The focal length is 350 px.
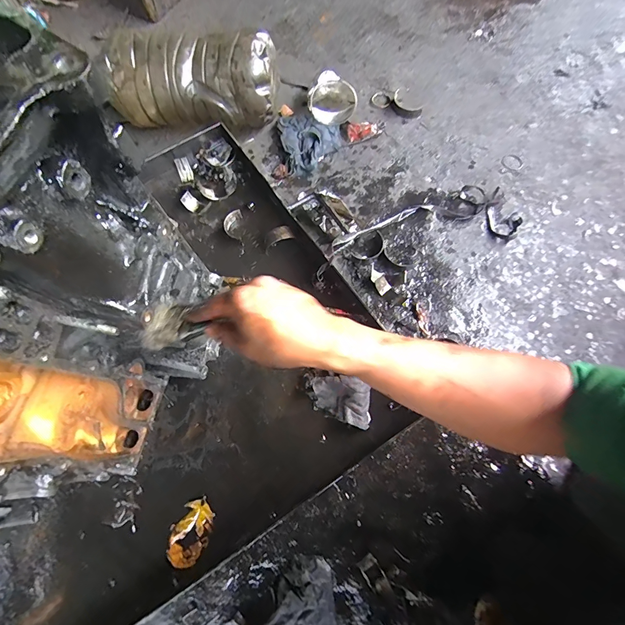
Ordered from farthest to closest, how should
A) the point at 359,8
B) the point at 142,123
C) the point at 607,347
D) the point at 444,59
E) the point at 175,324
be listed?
the point at 359,8, the point at 444,59, the point at 142,123, the point at 607,347, the point at 175,324

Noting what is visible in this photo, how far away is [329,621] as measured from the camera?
48.6 cm

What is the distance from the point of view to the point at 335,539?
519 millimetres

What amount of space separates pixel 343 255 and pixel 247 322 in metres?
0.407

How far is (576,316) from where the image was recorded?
616 mm

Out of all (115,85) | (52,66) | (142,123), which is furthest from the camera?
(142,123)

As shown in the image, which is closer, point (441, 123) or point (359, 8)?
point (441, 123)

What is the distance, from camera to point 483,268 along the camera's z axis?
2.151 ft

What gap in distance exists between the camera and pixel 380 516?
0.525 m

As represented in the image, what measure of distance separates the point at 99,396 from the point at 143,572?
271 millimetres

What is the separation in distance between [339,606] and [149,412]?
39.8 cm

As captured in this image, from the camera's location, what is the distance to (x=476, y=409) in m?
0.294

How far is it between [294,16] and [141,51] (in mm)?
494

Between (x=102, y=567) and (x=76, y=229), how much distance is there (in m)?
0.524

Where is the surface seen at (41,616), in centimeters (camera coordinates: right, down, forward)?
(-38.6, 43.2, 50.4)

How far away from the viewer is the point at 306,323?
0.303 m

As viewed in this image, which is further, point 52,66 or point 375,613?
point 375,613

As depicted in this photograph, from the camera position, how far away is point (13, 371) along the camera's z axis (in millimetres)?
323

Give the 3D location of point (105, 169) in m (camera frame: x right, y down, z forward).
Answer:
(-0.178, -0.123, 0.304)

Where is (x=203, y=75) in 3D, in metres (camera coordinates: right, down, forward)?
(-0.206, -0.445, 0.667)

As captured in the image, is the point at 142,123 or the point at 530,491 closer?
the point at 530,491

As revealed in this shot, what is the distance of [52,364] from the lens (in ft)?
1.137

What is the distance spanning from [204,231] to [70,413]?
0.404m
